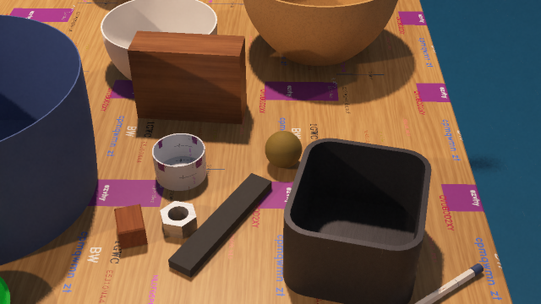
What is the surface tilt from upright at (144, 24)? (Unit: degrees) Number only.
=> 17
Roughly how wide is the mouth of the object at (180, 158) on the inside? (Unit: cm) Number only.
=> 5.2
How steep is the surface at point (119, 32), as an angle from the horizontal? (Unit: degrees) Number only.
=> 75
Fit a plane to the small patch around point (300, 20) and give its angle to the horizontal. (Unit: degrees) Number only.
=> 84
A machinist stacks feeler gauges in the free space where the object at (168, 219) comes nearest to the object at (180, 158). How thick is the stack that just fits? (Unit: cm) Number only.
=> 3.2
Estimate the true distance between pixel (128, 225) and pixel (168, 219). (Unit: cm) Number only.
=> 3.9
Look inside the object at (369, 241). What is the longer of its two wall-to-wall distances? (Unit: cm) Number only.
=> 12.1
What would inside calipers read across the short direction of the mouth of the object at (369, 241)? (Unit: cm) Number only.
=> 10.7
